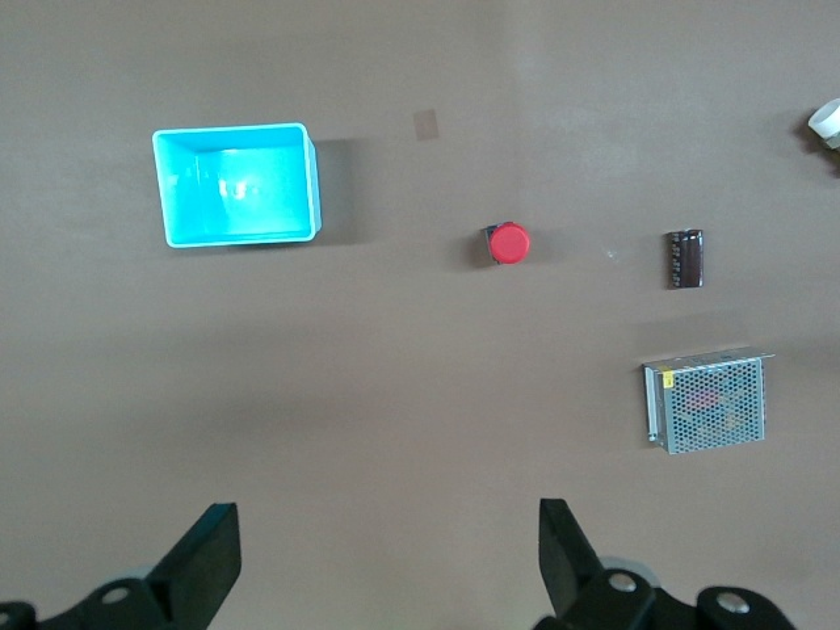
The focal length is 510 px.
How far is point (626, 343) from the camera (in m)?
0.58
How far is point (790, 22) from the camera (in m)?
0.52
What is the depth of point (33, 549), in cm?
62.1
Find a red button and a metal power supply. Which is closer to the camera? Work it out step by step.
Red button: pixel (508, 242), depth ≈ 48.7 cm
Metal power supply: pixel (704, 397), depth ≈ 56.1 cm
Compare the depths: 48.7 < 56.1
Closer to the camera: red button
